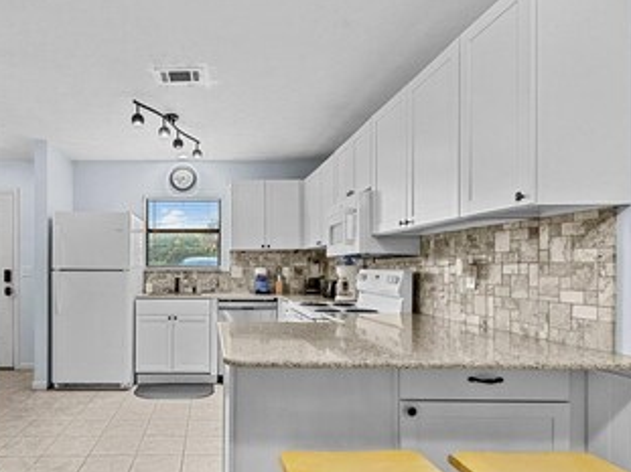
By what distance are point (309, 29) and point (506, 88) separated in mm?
1172

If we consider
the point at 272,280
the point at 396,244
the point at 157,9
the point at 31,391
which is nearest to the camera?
the point at 157,9

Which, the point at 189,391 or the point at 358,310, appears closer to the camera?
the point at 358,310

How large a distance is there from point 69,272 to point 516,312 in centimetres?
401

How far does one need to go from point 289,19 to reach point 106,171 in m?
3.79

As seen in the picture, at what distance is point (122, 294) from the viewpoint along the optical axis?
5.04m

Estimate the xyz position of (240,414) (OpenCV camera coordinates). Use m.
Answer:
(-0.28, 0.63, 1.85)

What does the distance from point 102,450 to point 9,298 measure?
324cm

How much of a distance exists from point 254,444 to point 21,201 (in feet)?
16.7

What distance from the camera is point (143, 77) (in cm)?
344

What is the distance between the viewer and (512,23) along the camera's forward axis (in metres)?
2.13

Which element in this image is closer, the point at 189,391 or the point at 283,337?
the point at 283,337

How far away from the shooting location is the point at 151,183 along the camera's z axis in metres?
5.95

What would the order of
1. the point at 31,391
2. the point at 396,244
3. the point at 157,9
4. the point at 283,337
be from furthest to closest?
the point at 31,391, the point at 396,244, the point at 157,9, the point at 283,337

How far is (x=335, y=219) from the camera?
4.33 metres

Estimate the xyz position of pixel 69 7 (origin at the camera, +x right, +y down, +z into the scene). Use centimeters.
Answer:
(-119, -109, 249)

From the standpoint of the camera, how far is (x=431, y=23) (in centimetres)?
300

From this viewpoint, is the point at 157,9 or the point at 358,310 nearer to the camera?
the point at 157,9

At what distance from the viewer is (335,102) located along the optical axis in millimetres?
4185

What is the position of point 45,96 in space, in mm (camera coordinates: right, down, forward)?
(-1932, -997, 3638)

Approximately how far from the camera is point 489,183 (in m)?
2.26

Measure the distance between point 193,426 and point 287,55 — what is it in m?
2.67

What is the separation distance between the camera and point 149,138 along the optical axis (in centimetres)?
490
